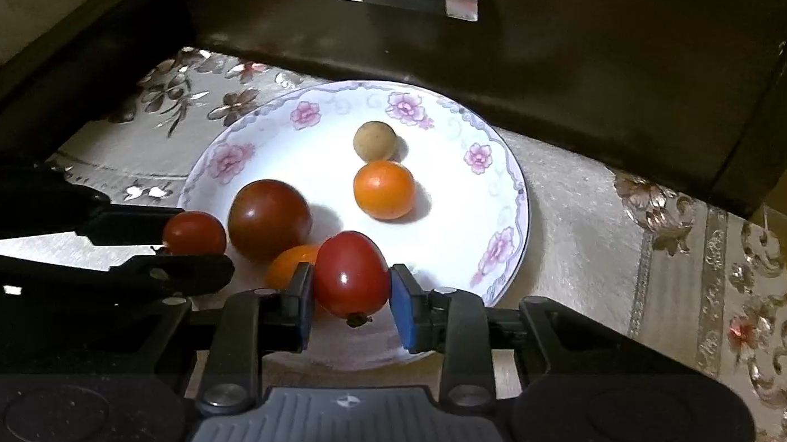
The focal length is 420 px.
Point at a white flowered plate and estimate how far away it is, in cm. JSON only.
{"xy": [465, 234], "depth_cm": 20.6}
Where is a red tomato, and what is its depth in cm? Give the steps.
Location: (352, 282)
Opposite edges: (320, 246), (381, 307)
Span in pixels = sqrt((381 - 320)^2 + (307 - 246)^2) = 86 px
Real span: about 2.9 cm
Depth = focal length * real span / span in pixels = 420 * 2.9 / 86 = 14.2 cm
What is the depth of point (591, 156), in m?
0.237
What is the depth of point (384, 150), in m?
0.237
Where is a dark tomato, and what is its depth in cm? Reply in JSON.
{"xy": [193, 234], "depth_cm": 16.9}
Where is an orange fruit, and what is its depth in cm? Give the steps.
Location: (383, 183)
Opposite edges: (353, 190), (415, 190)
Span in pixels = 415 - 353 = 62 px
Real span: about 3.1 cm
Depth = focal length * real span / span in pixels = 420 * 3.1 / 62 = 21.0 cm
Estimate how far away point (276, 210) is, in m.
0.191
